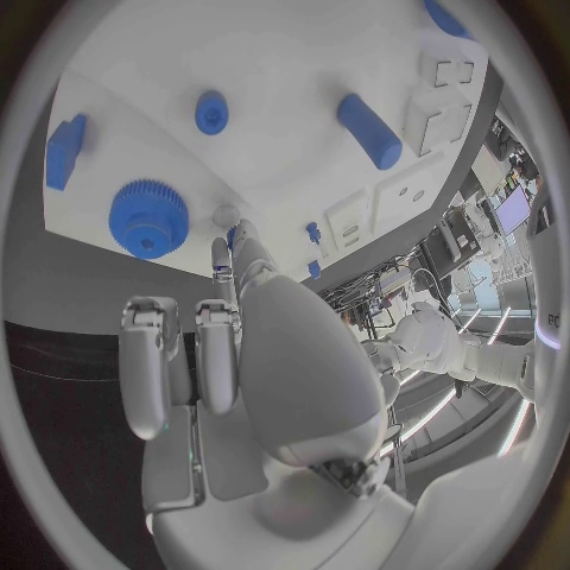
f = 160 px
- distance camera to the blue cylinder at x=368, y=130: 55 millimetres.
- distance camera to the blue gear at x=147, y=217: 78 millimetres.
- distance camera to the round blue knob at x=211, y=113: 44 millimetres.
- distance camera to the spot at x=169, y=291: 203 millimetres.
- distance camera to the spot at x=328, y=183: 133 millimetres.
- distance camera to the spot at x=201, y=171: 87 millimetres.
